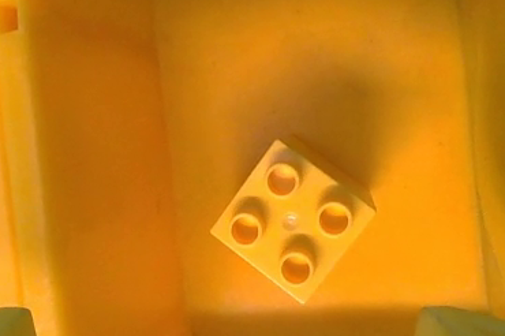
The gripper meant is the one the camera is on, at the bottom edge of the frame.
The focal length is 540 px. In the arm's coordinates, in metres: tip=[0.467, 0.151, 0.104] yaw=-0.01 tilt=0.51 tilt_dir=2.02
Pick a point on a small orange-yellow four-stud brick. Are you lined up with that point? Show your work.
Small orange-yellow four-stud brick: at (294, 220)
Spot straight below the gripper: (268, 266)
Error right in the image: about 0.007 m
Error up in the image: about 0.013 m
Image right, in the arm's axes = (cos(yaw), sin(yaw)) = (cos(-0.01), sin(-0.01)) = (1.000, -0.010)
Image up, in the arm's axes = (-sin(yaw), cos(yaw)) = (0.010, 1.000)
Move = error right * image right + error up * image up = 0.007 * (1.000, -0.010) + 0.013 * (0.010, 1.000) = (0.007, 0.013) m
New position = tip + move = (0.467, 0.151) + (0.007, 0.013) = (0.474, 0.164) m
Distance to move = sqrt(0.007^2 + 0.013^2) = 0.015 m
Lined up (within 0.02 m)? 0.015 < 0.02, so yes
